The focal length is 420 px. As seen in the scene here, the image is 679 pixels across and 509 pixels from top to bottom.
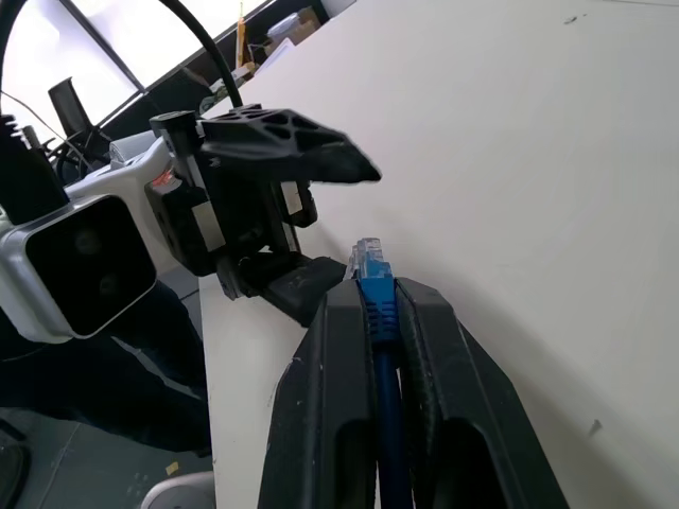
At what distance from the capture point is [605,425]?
5.58 inches

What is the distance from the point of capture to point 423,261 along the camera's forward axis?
23.3 centimetres

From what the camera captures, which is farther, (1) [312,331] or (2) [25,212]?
(2) [25,212]

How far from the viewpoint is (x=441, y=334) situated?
0.229 ft

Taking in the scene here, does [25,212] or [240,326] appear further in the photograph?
[240,326]

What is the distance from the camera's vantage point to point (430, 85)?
35.7cm

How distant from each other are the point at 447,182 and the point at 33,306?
22.2cm

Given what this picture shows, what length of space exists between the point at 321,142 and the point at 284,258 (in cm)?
6.9

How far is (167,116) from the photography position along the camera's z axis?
15.7 cm

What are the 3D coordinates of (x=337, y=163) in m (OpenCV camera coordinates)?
(0.001, -0.024, 0.111)

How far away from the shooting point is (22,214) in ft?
0.497

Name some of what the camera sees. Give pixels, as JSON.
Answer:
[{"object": "cable", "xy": [379, 318]}]

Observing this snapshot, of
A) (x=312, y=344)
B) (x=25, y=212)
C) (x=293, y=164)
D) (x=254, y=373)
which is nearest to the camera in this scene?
(x=312, y=344)

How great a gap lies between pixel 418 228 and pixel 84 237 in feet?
0.569

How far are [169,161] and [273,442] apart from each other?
0.493 ft

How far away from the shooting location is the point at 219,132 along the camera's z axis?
0.145m

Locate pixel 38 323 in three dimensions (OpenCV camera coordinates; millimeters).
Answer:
(-106, 25, 149)

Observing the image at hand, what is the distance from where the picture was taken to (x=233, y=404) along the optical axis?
0.785ft
